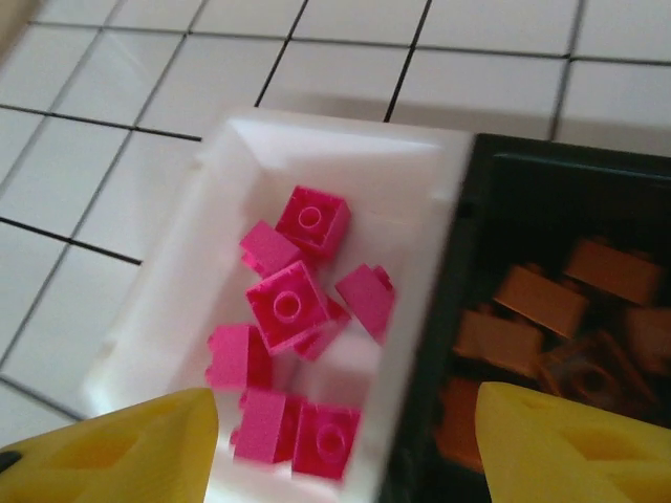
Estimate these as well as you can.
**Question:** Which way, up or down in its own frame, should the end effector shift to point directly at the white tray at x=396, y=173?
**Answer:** up

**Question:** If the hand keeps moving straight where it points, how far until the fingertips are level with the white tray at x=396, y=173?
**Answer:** 11.5 cm

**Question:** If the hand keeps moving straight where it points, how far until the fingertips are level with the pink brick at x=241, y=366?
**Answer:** 8.5 cm

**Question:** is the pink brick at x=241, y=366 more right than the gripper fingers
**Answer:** nope

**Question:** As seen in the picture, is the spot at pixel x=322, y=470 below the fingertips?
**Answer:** yep

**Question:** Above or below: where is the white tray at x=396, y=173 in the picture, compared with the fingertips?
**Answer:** above

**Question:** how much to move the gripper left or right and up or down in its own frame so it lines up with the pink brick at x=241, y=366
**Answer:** 4.7 cm to the left, 6.3 cm down

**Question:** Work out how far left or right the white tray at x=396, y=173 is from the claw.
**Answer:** 2.5 cm to the right

